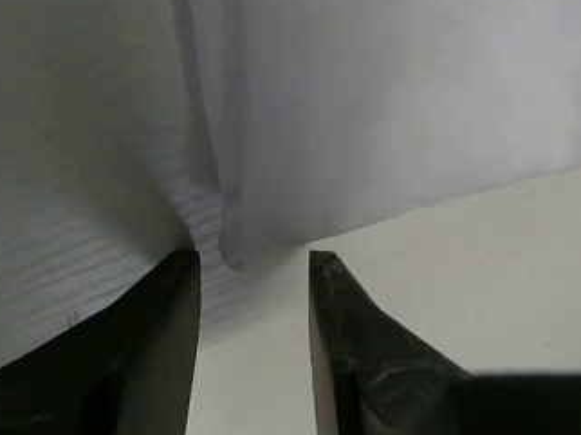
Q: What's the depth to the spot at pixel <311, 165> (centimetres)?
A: 14.5 centimeters.
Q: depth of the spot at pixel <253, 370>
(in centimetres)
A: 19.9 centimeters.
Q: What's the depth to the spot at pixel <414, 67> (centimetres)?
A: 13.6 centimeters.
